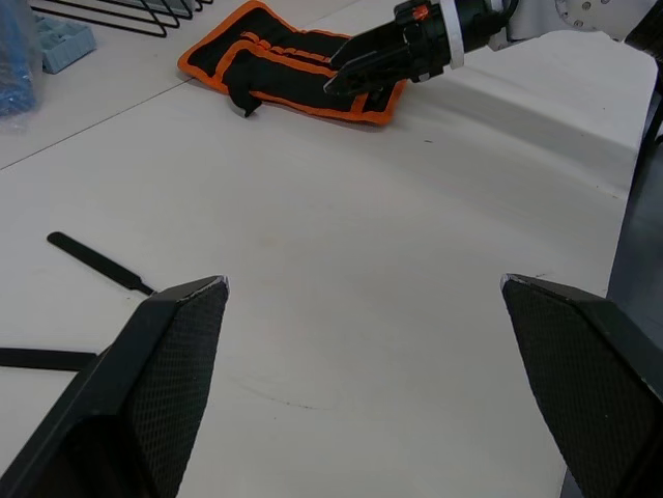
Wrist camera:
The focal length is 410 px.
1. Could you estimate how far the point at (622,196) is from the camera (meters)? Round it.
0.33m
2. Is the point at (529,182) less than 0.2m out from the lens? Write 1 for yes and 0 for no.
0
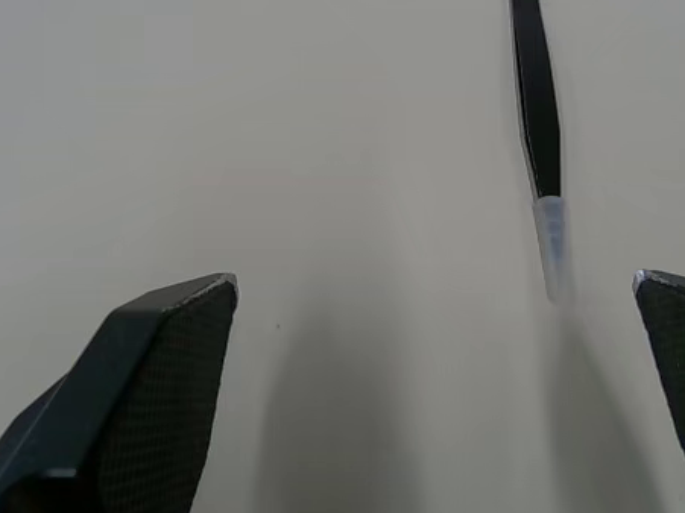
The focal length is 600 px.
3. Could you estimate how far the point at (298,425) is from the camera (meters)? Round it.
0.11m
4. Is the point at (293,232) less than 0.075m out from the lens? Write 1 for yes and 0 for no.
0
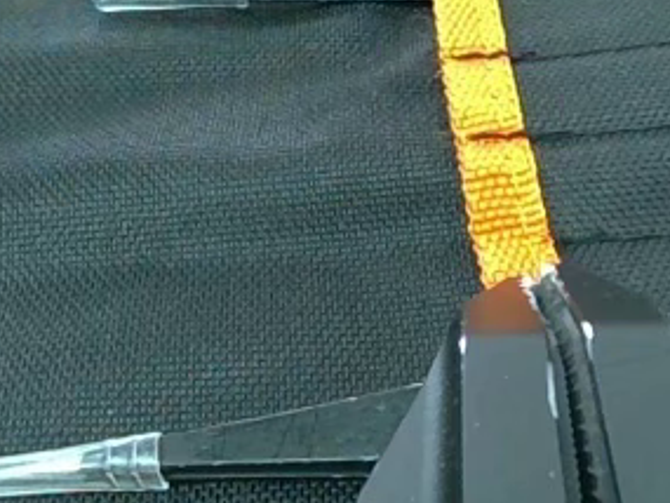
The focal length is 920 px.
5. Could you estimate how far the point at (229,149) is from the camera (meters)? Round it.
0.13m
6. Is the point at (144,59) less than 0.06m out from the lens? Write 1 for yes and 0 for no.
0
